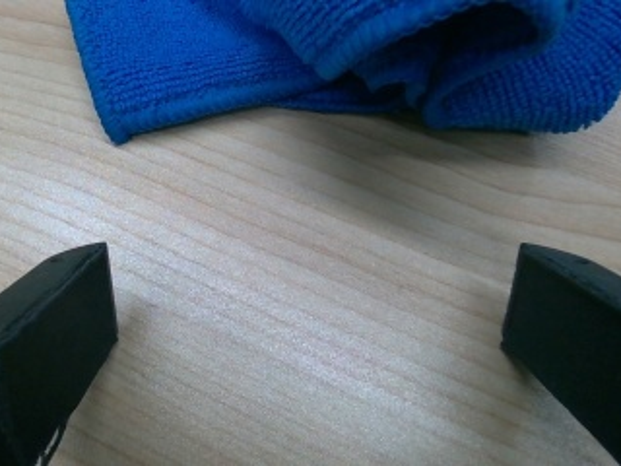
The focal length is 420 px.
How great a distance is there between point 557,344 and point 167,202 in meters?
0.121

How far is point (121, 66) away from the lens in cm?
15.1

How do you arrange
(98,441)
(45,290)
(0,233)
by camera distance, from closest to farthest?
1. (45,290)
2. (98,441)
3. (0,233)

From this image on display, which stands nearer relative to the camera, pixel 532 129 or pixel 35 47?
pixel 532 129

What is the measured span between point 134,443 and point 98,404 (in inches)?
0.63

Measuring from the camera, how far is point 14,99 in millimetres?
162

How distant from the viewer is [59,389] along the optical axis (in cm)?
6.9

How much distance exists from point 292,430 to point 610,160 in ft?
0.487

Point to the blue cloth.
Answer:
(348, 59)

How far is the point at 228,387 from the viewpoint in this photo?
0.405 feet

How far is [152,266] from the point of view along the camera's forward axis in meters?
0.137

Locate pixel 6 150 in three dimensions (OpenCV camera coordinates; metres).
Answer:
(-0.117, -0.032, 0.152)

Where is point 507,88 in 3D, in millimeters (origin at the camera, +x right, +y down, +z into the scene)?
(60, -45, 135)

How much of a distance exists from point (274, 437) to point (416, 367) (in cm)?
4.7

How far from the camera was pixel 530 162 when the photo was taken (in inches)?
6.37

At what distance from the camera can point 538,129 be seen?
0.147 m

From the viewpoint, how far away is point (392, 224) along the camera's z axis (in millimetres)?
148
